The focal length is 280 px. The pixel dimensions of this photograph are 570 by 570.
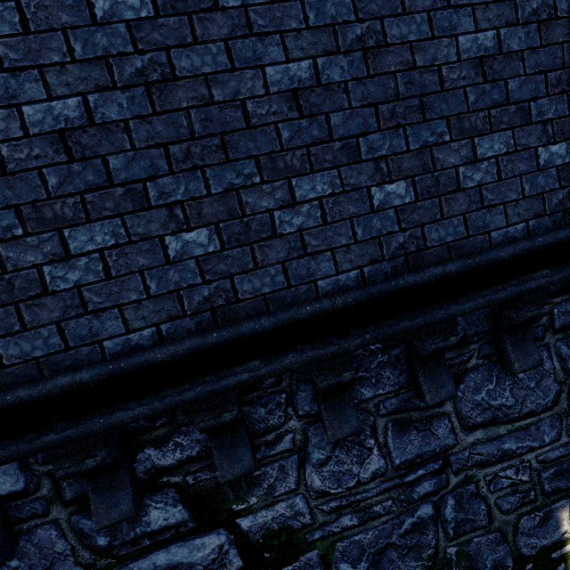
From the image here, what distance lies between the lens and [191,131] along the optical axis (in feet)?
6.14

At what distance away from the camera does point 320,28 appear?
6.44ft

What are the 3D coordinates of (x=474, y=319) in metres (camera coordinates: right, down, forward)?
(1.95, 0.35, 2.93)

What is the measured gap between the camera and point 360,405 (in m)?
2.78

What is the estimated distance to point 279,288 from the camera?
2.05 meters

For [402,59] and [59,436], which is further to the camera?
[402,59]

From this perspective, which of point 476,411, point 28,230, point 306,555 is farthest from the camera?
point 476,411

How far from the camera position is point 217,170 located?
75.5 inches

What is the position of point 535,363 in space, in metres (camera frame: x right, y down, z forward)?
(2.52, 0.79, 2.86)

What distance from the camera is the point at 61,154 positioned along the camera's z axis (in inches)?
69.1

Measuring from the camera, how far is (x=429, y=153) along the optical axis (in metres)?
2.17

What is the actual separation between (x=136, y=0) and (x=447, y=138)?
2295mm

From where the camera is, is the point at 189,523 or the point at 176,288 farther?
the point at 189,523

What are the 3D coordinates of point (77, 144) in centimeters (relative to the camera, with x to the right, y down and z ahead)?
(-129, -87, 176)

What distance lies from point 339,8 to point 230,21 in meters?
0.77

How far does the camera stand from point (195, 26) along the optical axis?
1828 mm

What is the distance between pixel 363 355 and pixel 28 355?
2.57m

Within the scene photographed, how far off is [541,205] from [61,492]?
183 inches

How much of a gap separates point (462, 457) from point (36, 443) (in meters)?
3.82

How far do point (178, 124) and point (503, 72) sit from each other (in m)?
2.51

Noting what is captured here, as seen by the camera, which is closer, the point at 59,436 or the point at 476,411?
the point at 59,436

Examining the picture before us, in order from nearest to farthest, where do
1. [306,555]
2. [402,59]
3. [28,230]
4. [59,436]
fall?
1. [28,230]
2. [59,436]
3. [402,59]
4. [306,555]

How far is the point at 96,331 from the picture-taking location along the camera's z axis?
1.86 meters
